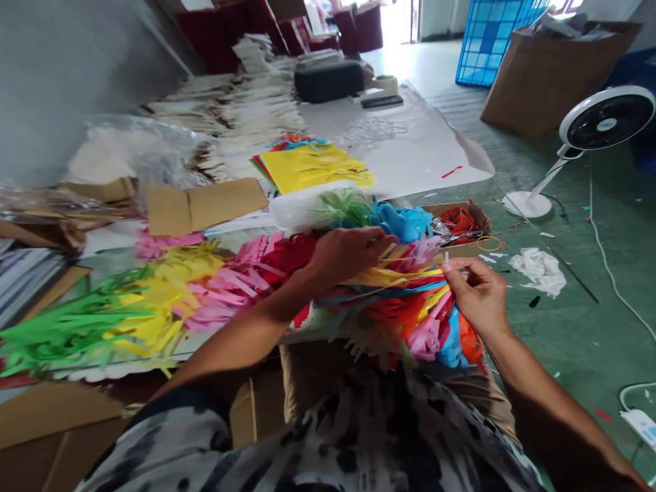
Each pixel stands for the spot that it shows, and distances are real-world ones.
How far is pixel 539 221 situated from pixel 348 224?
1.536m

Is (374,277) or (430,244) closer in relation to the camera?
(374,277)

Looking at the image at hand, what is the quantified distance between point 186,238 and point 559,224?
1.884m

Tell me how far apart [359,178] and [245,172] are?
0.933 ft

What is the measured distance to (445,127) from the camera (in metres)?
0.623

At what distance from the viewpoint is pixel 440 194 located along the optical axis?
4.877 ft

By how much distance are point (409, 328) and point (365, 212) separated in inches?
10.99

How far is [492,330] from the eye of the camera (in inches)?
9.19

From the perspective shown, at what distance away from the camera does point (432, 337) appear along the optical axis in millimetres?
277

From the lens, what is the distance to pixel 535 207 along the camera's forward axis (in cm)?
119.6

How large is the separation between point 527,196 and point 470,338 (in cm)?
170.6

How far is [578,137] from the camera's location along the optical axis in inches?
26.06

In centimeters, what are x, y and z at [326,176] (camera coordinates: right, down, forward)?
(0.0, -22.6, 54.2)

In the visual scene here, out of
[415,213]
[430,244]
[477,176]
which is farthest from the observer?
[477,176]

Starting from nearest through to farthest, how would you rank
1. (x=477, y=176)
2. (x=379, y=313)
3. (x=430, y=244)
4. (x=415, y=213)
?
(x=379, y=313) < (x=430, y=244) < (x=415, y=213) < (x=477, y=176)

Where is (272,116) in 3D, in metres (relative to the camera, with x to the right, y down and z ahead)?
(-0.159, -0.513, 0.704)

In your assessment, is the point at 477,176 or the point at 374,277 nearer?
the point at 374,277

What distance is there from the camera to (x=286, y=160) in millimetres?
516

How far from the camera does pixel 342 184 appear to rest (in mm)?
490

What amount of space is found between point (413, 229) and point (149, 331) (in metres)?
0.526

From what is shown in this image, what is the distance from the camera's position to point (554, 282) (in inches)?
10.61

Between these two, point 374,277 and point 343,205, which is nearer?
point 374,277

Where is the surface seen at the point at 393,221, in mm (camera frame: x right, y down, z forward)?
(126, -63, 397)
